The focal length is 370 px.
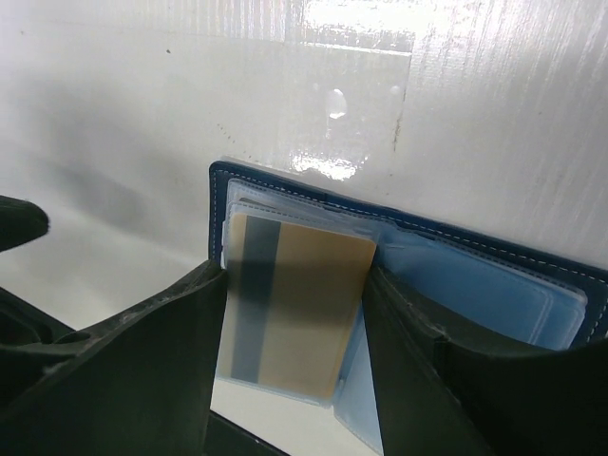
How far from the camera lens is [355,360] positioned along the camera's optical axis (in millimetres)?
161

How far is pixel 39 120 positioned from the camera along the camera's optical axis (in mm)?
226

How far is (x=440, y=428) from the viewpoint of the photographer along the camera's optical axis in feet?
0.229

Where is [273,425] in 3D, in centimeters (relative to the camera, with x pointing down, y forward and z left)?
(11.7, 21.7, 1.7)

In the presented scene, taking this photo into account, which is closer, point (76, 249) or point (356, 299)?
point (356, 299)

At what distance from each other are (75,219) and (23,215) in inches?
3.39

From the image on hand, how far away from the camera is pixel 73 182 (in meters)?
0.230

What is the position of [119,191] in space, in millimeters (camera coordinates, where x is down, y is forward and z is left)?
(-19, 213, 105)

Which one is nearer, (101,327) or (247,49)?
(101,327)

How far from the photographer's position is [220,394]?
230 mm

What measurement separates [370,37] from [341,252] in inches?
3.04

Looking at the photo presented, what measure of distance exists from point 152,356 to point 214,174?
0.380ft

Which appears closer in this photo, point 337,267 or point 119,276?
point 337,267

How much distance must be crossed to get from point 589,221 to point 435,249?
4.7cm

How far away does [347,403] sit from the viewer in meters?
0.170

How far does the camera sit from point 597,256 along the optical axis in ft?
0.385

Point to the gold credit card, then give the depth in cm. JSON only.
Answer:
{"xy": [304, 323], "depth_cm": 15.7}

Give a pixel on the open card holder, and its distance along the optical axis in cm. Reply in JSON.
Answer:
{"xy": [494, 285], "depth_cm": 12.9}

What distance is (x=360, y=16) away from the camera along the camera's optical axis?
0.418 ft
